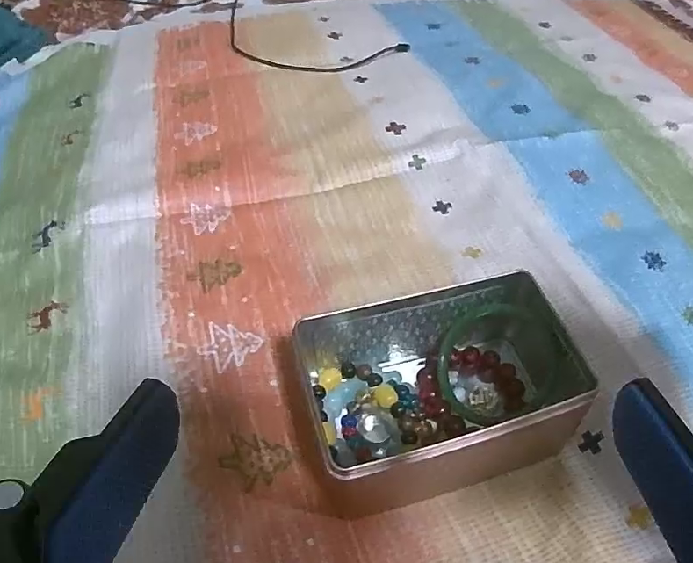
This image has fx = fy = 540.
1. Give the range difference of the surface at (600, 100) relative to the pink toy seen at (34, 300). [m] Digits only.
Not in frame.
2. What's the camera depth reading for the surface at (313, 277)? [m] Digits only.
0.39
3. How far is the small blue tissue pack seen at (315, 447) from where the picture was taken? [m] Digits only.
Not visible.
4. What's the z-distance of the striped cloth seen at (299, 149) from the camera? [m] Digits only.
0.49
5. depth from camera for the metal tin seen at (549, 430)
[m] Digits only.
0.26
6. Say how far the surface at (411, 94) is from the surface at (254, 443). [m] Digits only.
0.41
